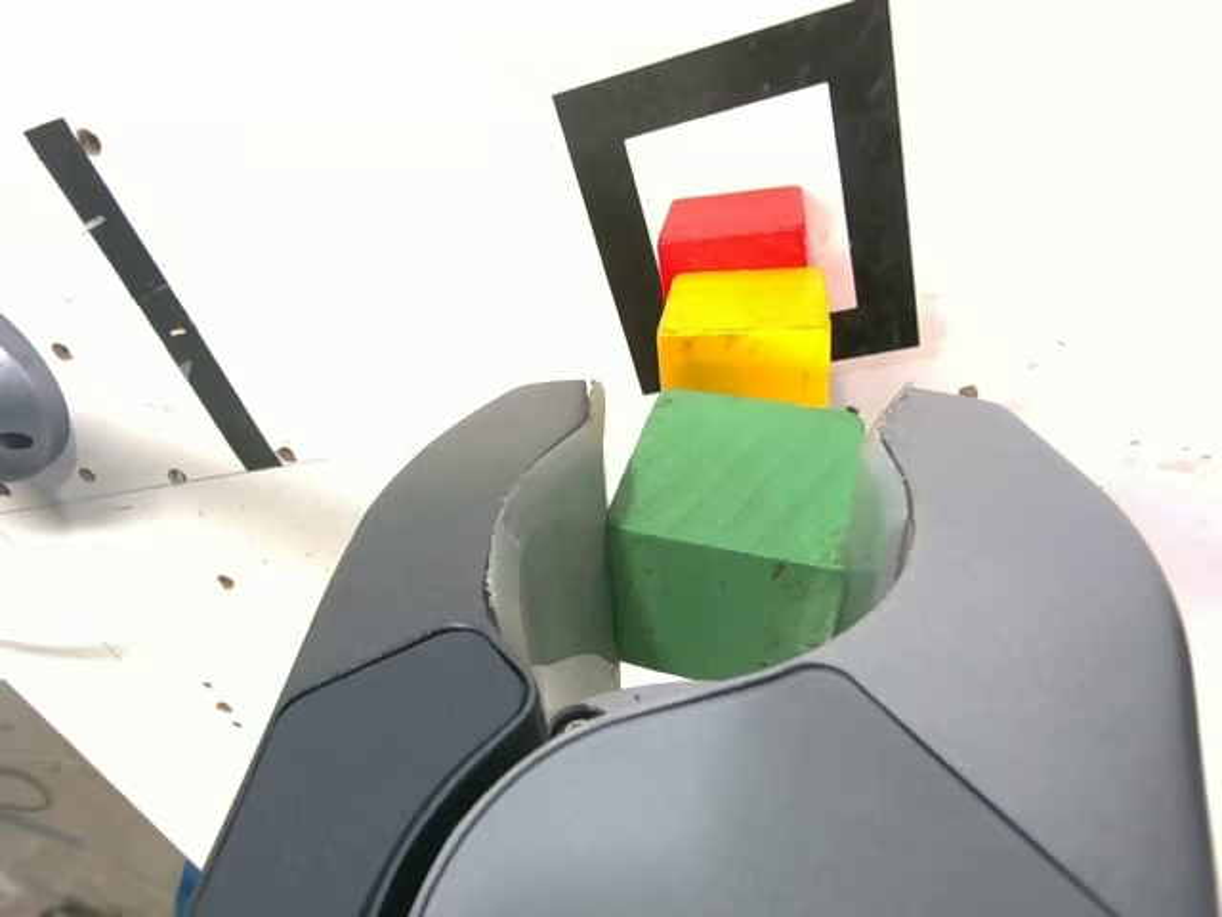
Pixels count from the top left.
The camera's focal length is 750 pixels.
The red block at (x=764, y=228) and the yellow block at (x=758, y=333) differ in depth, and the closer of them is the yellow block.
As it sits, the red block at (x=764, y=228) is 1.7 inches tall.
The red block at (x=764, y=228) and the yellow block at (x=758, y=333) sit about 1.8 inches from each other.
